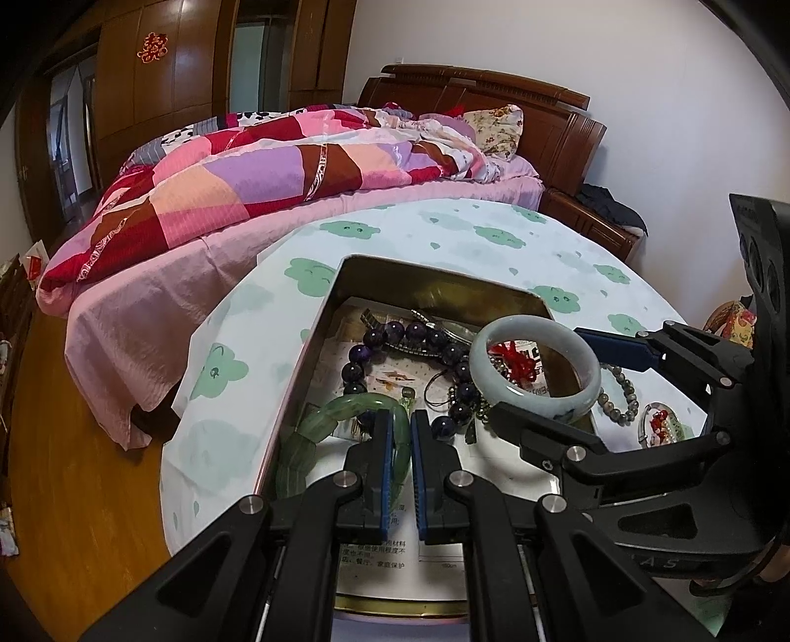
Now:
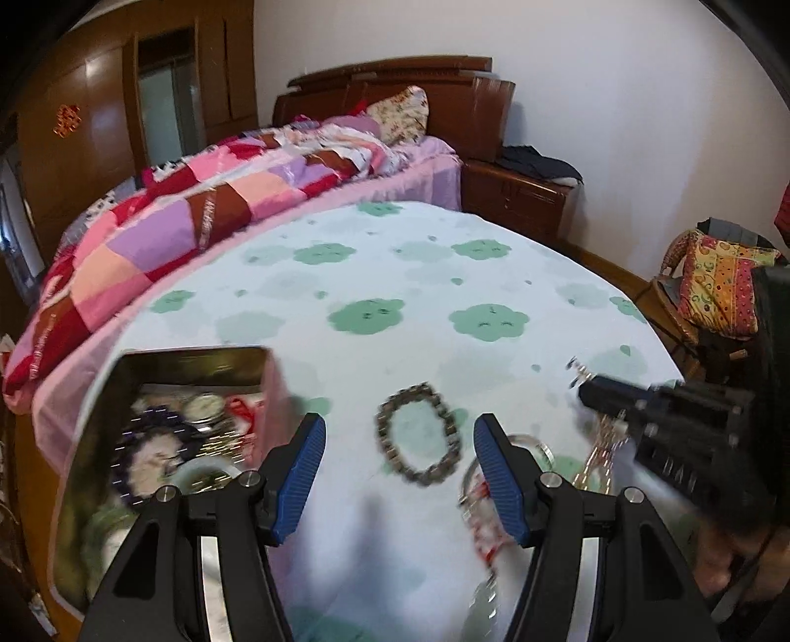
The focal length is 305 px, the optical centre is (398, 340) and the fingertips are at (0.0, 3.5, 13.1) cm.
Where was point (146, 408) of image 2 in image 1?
[370, 320]
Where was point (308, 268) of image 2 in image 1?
[492, 245]
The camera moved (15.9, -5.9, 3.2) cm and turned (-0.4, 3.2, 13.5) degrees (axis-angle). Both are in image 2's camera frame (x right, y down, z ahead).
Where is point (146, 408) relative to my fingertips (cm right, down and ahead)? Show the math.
Match in image 1: (370, 320)
Lens distortion: too large to triangulate
Depth by eye ≈ 16.2 cm
Right of the camera ≈ -18.4 cm
Down from the camera ≈ 5.0 cm
Offset = (right, down, depth) − fingertips = (-18.4, 5.0, 16.2) − (0.0, 3.5, 13.1) = (-18.4, 1.5, 3.1) cm
If I closed now, would that point be between the fingertips? no
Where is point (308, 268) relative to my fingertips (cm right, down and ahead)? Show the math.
Match in image 1: (492, 245)
Lens distortion: too large to triangulate
Depth by eye ≈ 30.8 cm
Right of the camera ≈ -9.5 cm
Down from the camera ≈ -7.7 cm
Offset = (right, down, depth) − fingertips = (-9.5, -7.7, 30.8) − (0.0, 3.5, 13.1) = (-9.5, -11.2, 17.7) cm
If I closed now, would that point be between the fingertips? no
